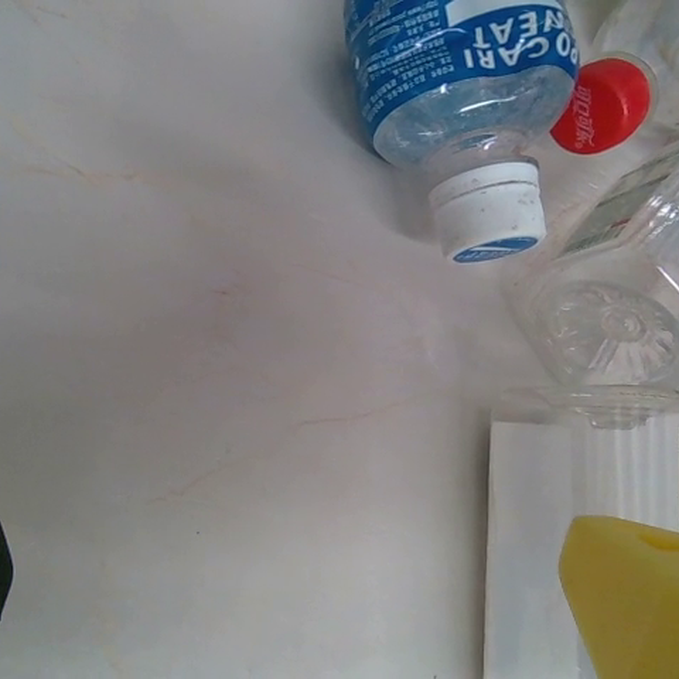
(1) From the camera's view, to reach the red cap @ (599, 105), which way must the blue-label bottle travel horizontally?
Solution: right
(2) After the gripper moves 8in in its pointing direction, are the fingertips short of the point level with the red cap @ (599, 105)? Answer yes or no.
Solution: no
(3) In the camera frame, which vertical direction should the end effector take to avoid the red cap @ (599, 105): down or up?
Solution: down
